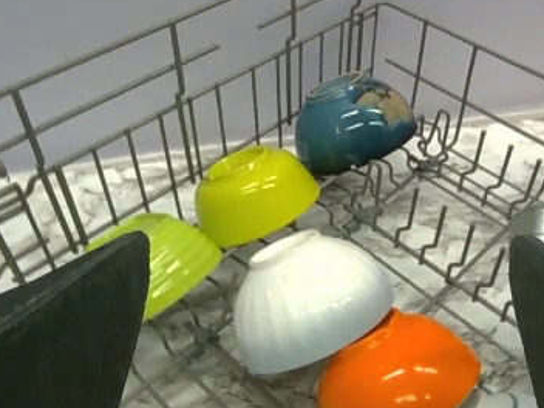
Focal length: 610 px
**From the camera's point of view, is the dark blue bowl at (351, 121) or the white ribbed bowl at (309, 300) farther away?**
dark blue bowl

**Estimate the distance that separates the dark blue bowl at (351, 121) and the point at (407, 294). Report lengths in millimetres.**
168

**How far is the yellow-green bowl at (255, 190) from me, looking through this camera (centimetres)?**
50.1

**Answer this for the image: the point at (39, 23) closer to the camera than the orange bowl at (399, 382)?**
no

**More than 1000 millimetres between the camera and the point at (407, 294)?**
no

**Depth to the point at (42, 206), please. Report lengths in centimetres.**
65.6

